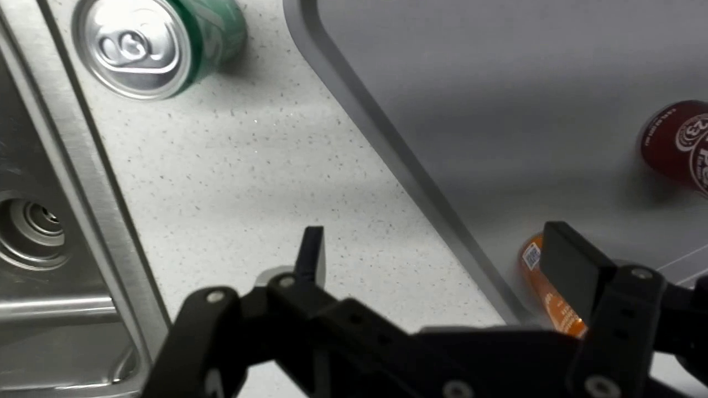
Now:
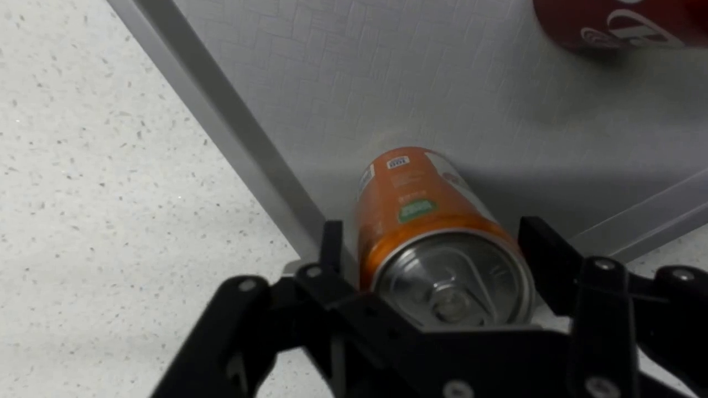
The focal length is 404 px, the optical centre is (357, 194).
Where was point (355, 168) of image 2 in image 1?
[519, 241]
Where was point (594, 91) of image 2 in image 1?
[674, 190]
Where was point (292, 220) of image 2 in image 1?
[483, 277]
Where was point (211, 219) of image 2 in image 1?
[424, 274]
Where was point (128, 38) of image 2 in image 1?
[389, 182]
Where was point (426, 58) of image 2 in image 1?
[569, 180]
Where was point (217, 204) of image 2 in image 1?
[429, 265]
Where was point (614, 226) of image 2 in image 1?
[682, 264]
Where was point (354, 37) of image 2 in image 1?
[526, 172]
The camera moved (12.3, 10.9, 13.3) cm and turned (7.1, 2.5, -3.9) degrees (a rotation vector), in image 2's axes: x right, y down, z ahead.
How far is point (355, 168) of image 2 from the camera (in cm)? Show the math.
Match in image 1: (519, 241)
Lens distortion: small
Without the rotation = (519, 241) rotated by (-7.1, -2.5, 3.9) degrees = (497, 302)
Shift in x = 497 − 355 = 142 px
Pixels from centre = 497 − 357 = 140 px
Depth = (focal length × move right − pixels from centre × move ahead) ÷ shift = (404 × 12.3 − 140 × 13.3) ÷ 142 = (4969.2 − 1862) ÷ 142 = 3107.2 ÷ 142 = 21.9 cm
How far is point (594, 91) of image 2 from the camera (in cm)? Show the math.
Match in image 1: (674, 190)
Lens distortion: small
Without the rotation = (674, 190) rotated by (-7.1, -2.5, 3.9) degrees = (647, 260)
Shift in y = 260 − 91 = 169 px
Pixels from centre = 260 − 194 = 66 px
Depth = (focal length × move down − pixels from centre × move ahead) ÷ shift = (404 × 10.9 − 66 × 13.3) ÷ 169 = (4403.6 − 877.8) ÷ 169 = 3525.8 ÷ 169 = 20.9 cm
